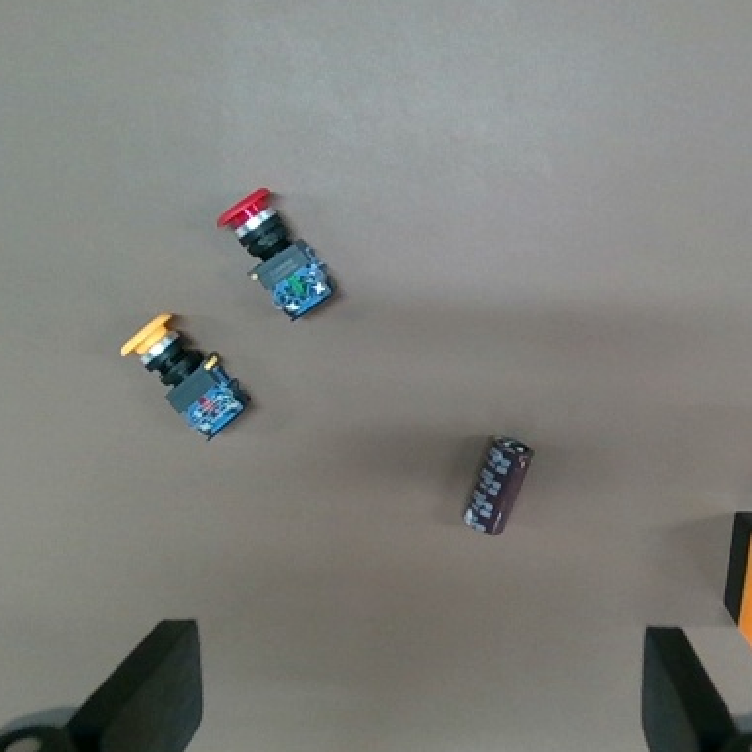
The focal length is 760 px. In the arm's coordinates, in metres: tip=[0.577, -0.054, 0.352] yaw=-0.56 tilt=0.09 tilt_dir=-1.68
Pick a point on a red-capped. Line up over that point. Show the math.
Red-capped: pixel (253, 204)
Spot straight below the gripper: (437, 357)
Gap right in the image: about -0.110 m
Gap up in the image: about 0.101 m
Image right, in the arm's axes = (cos(yaw), sin(yaw)) = (cos(-0.56), sin(-0.56)) = (0.847, -0.531)
Image up, in the arm's axes = (-sin(yaw), cos(yaw)) = (0.531, 0.847)
Move = gap right * image right + gap up * image up = -0.110 * (0.847, -0.531) + 0.101 * (0.531, 0.847) = (-0.040, 0.144) m
Goal = tip + move = (0.577, -0.054) + (-0.040, 0.144) = (0.537, 0.090) m
Length of the move = sqrt((-0.040)^2 + 0.144^2) = 0.149 m
Lined up already (within 0.02 m)? 0.149 >= 0.02, so no
